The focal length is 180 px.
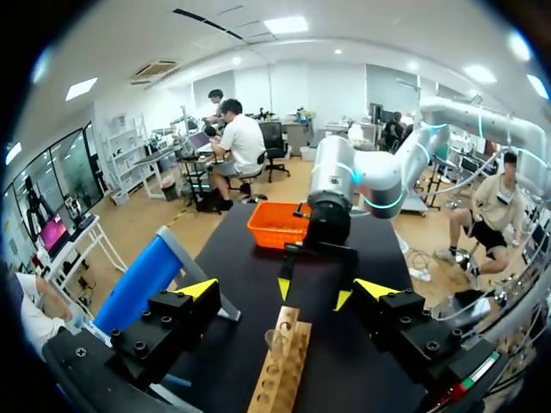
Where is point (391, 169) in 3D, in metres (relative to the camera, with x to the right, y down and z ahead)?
(0.212, -0.093, 0.313)

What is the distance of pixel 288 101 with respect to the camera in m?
4.271

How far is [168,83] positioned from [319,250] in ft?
18.726

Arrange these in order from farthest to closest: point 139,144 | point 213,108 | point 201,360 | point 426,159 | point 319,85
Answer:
point 213,108 → point 319,85 → point 139,144 → point 426,159 → point 201,360

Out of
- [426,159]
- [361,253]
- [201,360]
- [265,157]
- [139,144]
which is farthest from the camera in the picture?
[139,144]

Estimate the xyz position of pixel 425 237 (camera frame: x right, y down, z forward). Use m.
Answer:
(1.569, 0.241, 1.588)

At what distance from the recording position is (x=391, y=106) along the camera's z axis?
377.3cm

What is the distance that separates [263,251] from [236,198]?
6.671 ft

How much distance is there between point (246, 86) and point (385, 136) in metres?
3.968

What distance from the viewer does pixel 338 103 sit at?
4.063 metres

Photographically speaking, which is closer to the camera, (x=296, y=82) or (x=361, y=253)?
(x=361, y=253)

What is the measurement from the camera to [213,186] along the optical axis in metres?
2.402

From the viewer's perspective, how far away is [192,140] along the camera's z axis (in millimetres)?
1924

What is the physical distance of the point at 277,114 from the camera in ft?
14.910

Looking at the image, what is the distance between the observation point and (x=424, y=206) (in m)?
1.881

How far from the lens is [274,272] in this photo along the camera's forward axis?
50.9 centimetres

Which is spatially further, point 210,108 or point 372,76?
point 210,108

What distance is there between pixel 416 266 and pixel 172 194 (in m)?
3.324

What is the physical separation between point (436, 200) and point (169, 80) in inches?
251.02

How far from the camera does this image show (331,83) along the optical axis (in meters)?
3.785

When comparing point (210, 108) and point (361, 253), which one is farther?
point (210, 108)

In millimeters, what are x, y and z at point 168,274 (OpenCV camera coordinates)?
(-190, 97, 243)

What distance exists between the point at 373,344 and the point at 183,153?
7.456ft
